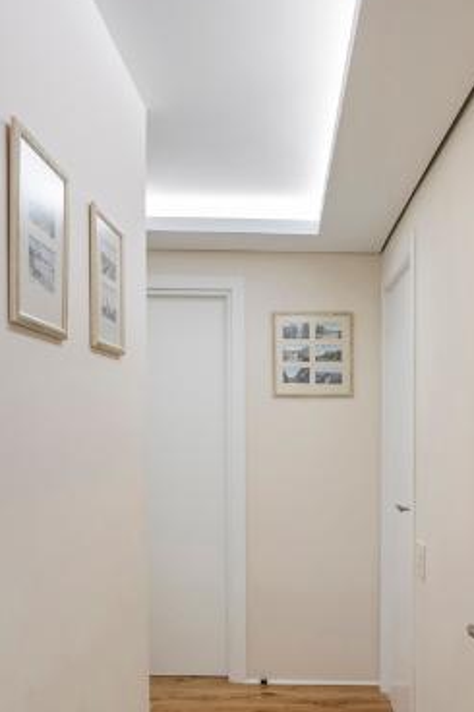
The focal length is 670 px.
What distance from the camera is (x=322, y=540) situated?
331cm

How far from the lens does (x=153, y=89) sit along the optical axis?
88.5 inches

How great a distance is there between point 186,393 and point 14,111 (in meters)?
2.35

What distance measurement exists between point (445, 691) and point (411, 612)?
591 mm

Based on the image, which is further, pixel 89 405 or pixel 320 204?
pixel 320 204

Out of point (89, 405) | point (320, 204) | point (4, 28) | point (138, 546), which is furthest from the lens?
point (320, 204)

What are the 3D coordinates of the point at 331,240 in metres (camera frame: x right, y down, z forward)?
(0.44, -0.50, 3.24)

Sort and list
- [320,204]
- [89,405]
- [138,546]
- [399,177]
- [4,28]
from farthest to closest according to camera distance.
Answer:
[320,204] → [399,177] → [138,546] → [89,405] → [4,28]

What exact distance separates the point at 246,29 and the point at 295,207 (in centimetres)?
140

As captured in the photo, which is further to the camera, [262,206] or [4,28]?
[262,206]

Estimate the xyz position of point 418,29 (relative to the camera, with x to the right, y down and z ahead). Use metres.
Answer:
(0.39, -0.67, 1.55)

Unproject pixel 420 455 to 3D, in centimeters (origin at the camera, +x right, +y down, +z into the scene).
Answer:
(66, 37, 237)

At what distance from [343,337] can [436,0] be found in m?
2.04

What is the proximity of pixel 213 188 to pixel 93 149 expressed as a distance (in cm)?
145

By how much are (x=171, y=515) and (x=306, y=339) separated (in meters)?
1.13

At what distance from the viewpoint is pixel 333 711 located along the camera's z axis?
291 centimetres

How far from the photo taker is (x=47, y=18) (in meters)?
1.40

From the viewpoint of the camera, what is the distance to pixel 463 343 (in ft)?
6.17

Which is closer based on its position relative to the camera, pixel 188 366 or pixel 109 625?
pixel 109 625

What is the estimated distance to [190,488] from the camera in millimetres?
3410

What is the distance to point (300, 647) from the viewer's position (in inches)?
128

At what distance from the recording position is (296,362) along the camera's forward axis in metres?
3.40

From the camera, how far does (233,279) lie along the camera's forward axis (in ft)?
11.3
